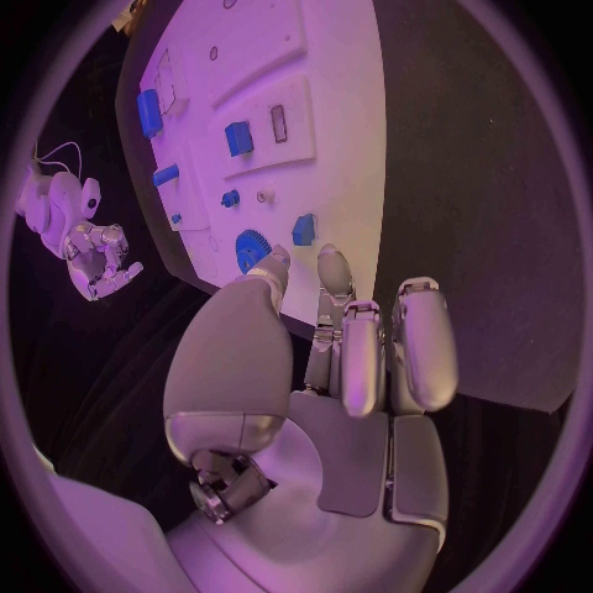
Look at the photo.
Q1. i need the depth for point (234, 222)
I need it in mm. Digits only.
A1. 210

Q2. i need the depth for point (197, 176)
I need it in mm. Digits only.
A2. 190

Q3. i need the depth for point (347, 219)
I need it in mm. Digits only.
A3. 135

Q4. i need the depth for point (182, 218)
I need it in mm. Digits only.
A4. 250

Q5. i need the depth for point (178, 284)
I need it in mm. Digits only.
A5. 1085

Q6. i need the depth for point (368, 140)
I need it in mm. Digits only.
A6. 92

